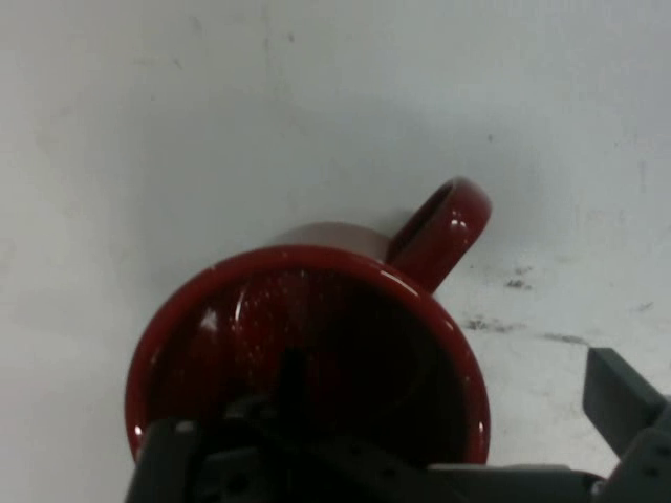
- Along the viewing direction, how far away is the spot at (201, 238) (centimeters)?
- Approximately 24.8 cm.
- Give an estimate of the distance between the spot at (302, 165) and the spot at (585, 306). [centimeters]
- They're about 11.9 cm apart.
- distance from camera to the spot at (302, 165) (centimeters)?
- Close to 23.7 cm.
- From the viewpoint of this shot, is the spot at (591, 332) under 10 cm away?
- no
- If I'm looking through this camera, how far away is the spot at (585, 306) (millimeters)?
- About 239 mm from the camera.
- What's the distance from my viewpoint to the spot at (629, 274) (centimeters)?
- It's roughly 23.5 cm from the lens.
